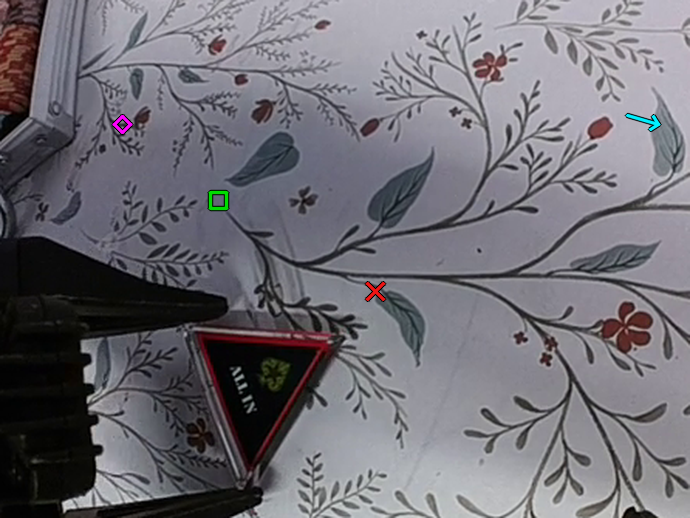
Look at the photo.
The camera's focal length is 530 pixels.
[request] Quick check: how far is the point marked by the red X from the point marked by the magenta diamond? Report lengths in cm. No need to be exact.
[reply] 17 centimeters
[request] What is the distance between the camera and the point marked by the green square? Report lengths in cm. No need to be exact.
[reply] 22 centimeters
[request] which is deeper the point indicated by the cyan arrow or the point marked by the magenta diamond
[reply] The point marked by the magenta diamond
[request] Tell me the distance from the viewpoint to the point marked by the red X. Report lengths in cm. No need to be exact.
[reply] 18 centimeters
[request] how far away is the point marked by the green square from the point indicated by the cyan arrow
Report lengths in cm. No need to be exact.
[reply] 17 centimeters
